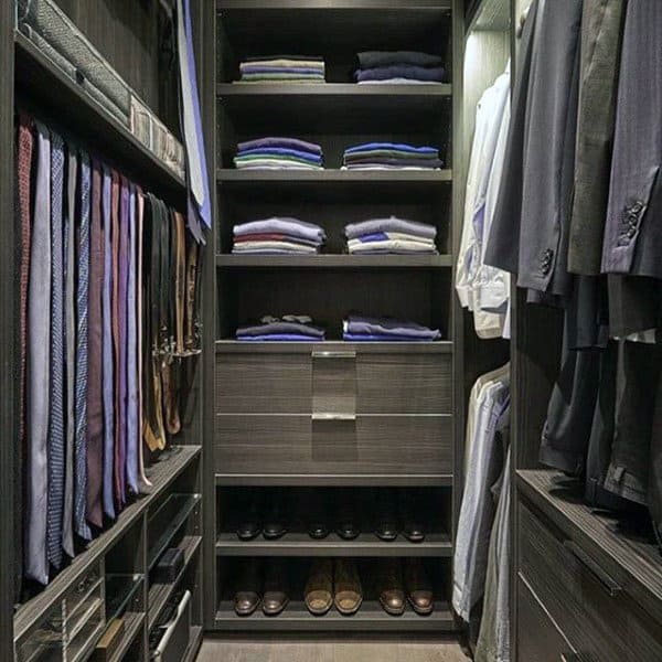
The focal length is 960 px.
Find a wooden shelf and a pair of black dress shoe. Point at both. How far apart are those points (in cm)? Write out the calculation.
Wooden shelf: at (334, 620), depth ≈ 333.6 cm
Pair of black dress shoe: at (262, 520), depth ≈ 349.2 cm
Gap across the image ≈ 41.3 cm
Depth gap = 349.2 - 333.6 = 15.6 cm
Straight-line distance = sqrt(gap across the image^2 + depth gap^2) = sqrt(41.3^2 + 15.6^2) = 44.1 cm
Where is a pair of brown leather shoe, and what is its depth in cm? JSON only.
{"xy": [333, 587], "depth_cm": 345.7}
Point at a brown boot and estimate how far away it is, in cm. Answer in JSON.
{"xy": [320, 587], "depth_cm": 343.7}
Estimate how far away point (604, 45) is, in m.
2.029
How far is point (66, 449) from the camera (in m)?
2.320
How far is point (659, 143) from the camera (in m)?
1.914
